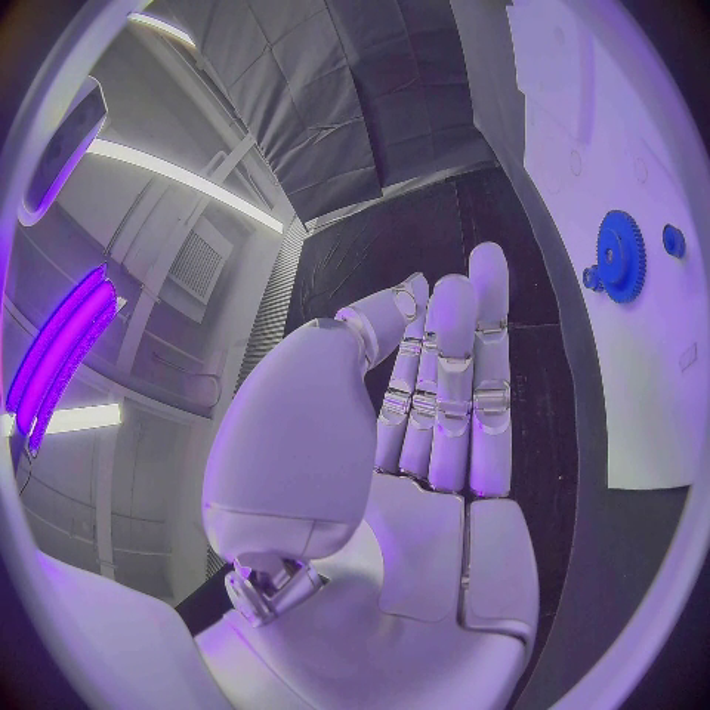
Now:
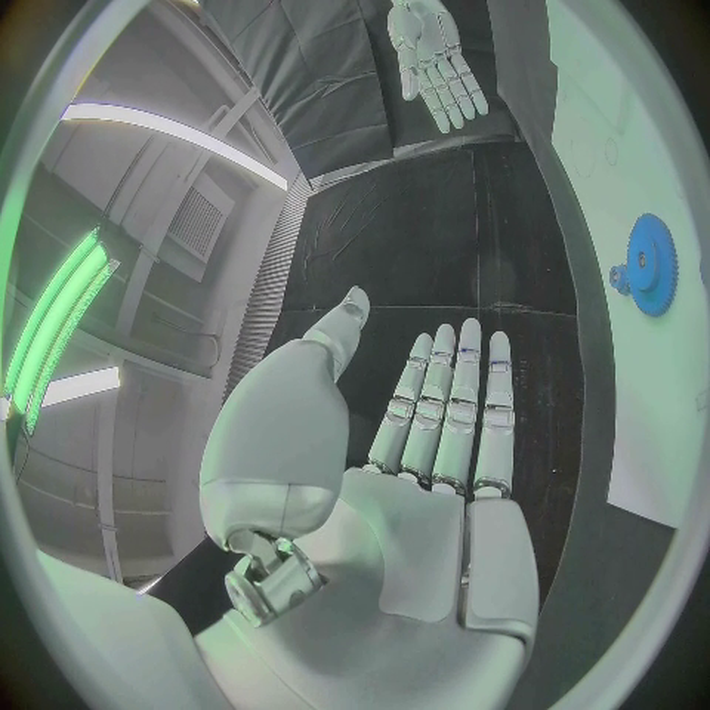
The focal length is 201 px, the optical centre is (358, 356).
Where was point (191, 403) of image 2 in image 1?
[191, 442]
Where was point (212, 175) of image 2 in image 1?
[211, 219]
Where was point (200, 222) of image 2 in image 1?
[200, 264]
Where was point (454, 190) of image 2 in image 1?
[441, 221]
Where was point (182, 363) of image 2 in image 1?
[183, 402]
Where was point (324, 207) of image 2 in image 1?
[319, 248]
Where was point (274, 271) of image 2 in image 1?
[273, 311]
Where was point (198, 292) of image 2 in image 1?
[199, 333]
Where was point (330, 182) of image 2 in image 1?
[324, 225]
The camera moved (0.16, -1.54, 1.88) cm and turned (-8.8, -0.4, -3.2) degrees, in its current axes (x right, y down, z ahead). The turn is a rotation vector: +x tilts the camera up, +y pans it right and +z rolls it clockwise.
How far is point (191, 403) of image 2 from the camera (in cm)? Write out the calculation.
Same point in image 1: (191, 442)
Lens distortion: too large to triangulate
Depth ≈ 125.1 cm
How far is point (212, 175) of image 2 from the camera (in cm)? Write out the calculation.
Same point in image 1: (211, 219)
Lens distortion: too large to triangulate
Depth ≈ 133.5 cm
